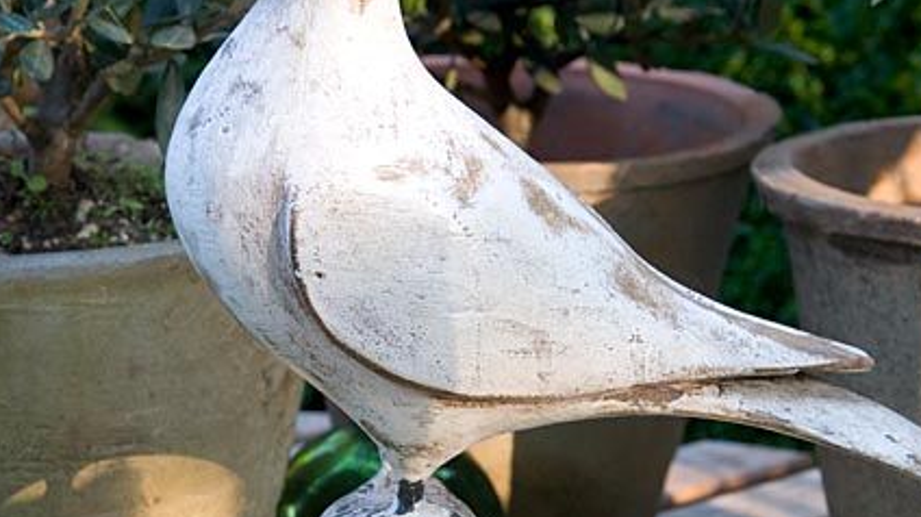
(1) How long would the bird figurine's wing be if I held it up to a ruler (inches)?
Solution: The true length of the bird figurine's wing, not its pixel size, is 7.3 inches.
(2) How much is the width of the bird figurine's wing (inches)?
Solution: The true width of the bird figurine's wing is 3.0 inches.
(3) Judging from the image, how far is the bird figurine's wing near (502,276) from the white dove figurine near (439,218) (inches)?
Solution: The Euclidean distance from the bird figurine's wing near (502,276) to the white dove figurine near (439,218) measures 1.1 inches.
